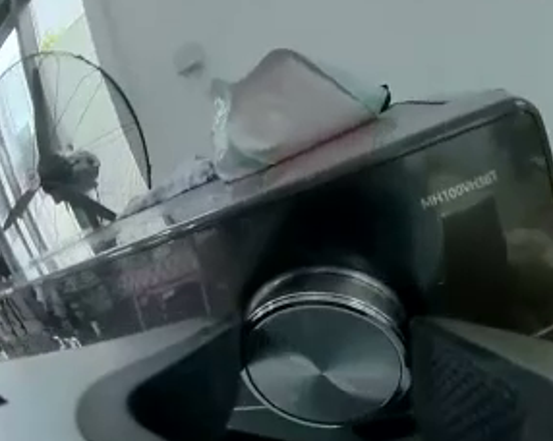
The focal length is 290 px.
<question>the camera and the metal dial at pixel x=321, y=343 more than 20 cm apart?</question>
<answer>No</answer>
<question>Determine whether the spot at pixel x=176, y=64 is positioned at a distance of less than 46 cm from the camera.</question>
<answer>No</answer>
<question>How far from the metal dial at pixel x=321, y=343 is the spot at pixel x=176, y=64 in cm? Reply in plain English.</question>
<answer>That's roughly 111.4 cm.</answer>
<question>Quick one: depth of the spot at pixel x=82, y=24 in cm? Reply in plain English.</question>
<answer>It's 140.9 cm away.</answer>
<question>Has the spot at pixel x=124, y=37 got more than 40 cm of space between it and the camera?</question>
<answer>Yes</answer>
